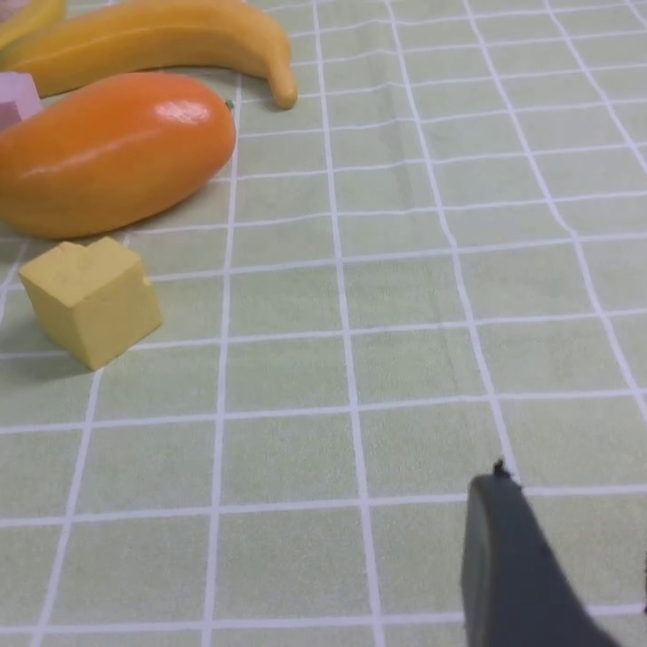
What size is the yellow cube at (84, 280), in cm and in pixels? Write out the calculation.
Real size: about 5.0 cm
Edges: (62, 242), (125, 350)
Size in the image = sqrt((125 - 62)^2 + (350 - 242)^2) = 125 px
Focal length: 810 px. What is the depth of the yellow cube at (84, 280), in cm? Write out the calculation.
Depth = focal length * real size / size in the image = 810 * 5.0 / 125 = 32.4 cm
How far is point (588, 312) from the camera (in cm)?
31.7
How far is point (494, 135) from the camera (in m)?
0.41
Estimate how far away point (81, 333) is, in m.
0.31
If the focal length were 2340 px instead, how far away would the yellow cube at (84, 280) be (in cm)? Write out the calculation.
Depth = focal length * real size / size in the image = 2340 * 5.0 / 125 = 93.6 cm
